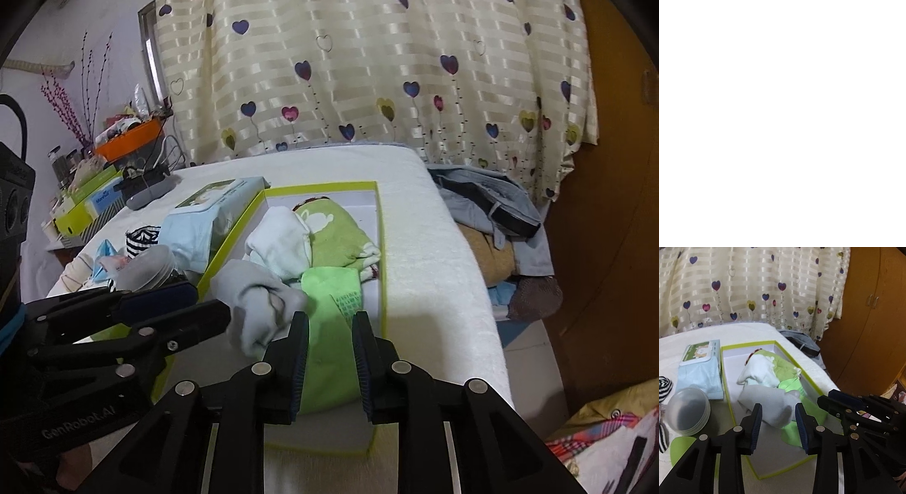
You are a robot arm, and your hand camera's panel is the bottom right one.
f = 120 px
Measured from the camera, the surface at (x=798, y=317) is 0.826 metres away.
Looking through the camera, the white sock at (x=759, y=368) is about 0.186 metres away.
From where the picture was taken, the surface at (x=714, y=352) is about 0.187 metres away.
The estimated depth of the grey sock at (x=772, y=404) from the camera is 0.144 metres.
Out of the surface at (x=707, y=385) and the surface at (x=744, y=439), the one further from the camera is the surface at (x=707, y=385).
